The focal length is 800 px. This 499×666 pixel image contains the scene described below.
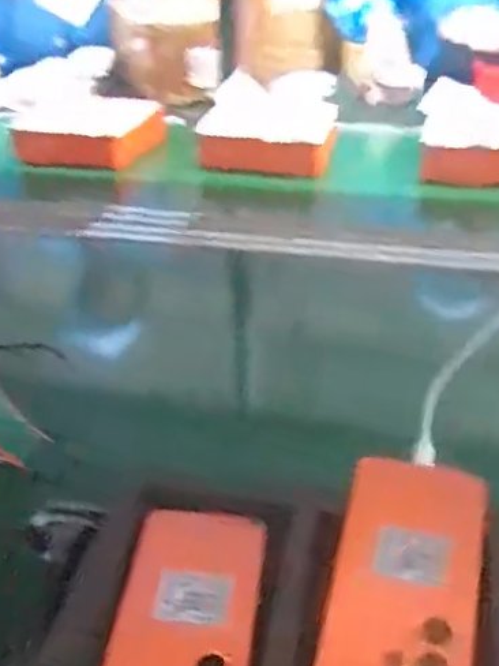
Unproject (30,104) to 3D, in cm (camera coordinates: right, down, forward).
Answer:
(-41.6, -43.2, 154.1)

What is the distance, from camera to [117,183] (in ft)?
4.85

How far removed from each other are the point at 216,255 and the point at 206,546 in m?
2.03

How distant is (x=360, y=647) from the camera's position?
1.374ft

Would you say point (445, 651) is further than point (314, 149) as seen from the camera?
No

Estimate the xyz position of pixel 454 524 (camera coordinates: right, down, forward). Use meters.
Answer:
(0.121, 0.113, 0.471)

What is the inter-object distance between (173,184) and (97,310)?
952 mm

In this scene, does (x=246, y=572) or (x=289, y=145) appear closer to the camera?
(x=246, y=572)

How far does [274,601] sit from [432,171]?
89.6cm

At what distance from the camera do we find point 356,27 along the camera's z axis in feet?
5.25

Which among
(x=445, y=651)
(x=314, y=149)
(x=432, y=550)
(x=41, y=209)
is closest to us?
(x=445, y=651)

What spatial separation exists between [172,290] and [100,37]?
0.82m

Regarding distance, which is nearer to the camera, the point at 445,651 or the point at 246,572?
the point at 445,651

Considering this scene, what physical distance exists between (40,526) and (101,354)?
6.164ft

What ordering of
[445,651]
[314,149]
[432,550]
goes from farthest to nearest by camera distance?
[314,149] → [432,550] → [445,651]

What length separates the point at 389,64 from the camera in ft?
5.09

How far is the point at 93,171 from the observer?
152.5cm

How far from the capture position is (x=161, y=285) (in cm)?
241.5

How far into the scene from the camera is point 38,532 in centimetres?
52.5

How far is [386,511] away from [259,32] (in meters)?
1.40

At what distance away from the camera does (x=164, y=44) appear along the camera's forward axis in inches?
62.92

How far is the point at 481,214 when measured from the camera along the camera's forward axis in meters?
1.22

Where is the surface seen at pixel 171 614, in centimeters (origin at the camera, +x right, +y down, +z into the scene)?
(-4.4, 15.9, 44.0)
